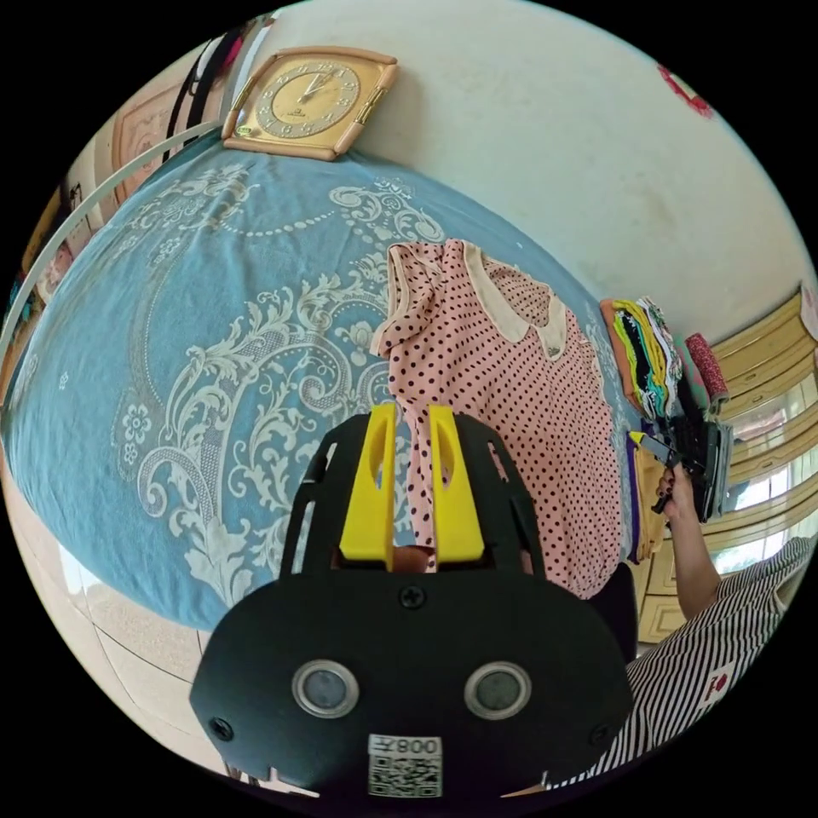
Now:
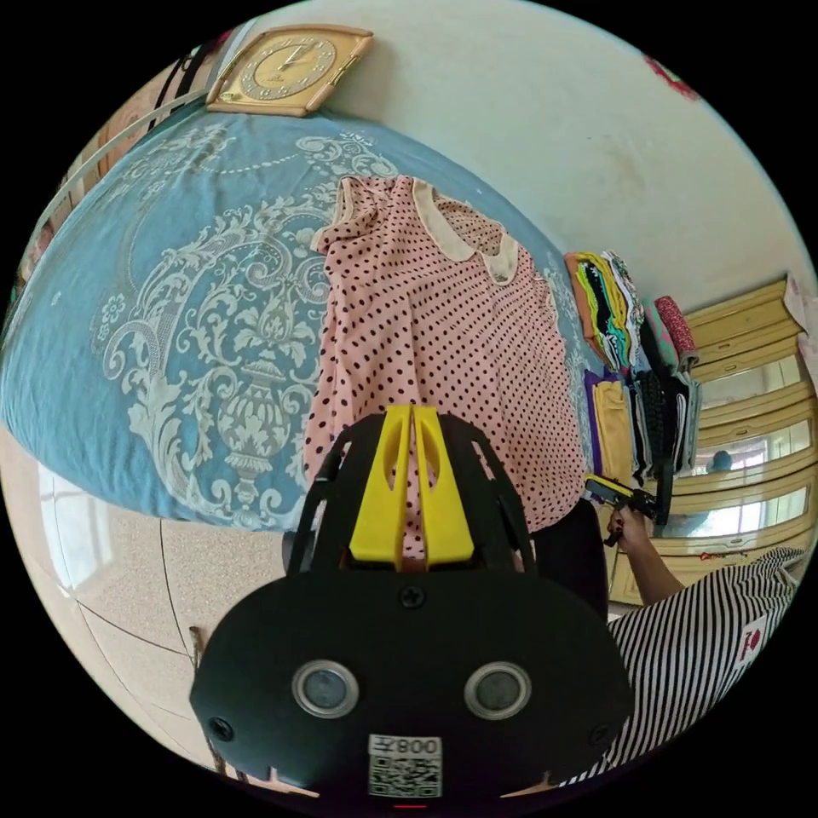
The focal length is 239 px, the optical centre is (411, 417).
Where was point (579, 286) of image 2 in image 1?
[617, 338]
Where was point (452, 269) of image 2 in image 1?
[512, 353]
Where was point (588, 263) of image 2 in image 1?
[624, 312]
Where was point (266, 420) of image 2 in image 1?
hidden
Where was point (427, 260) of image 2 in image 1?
[488, 347]
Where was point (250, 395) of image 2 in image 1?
hidden
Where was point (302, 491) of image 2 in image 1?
hidden
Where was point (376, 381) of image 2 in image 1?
hidden
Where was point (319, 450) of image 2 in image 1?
hidden
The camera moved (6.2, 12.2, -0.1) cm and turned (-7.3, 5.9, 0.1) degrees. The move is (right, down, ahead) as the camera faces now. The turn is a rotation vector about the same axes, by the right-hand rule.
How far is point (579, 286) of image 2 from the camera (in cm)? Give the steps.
In image 1: (617, 338)
Lens distortion: too large to triangulate
Depth ≈ 77.0 cm
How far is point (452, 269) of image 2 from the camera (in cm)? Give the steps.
In image 1: (512, 353)
Lens distortion: too large to triangulate
Depth ≈ 41.2 cm
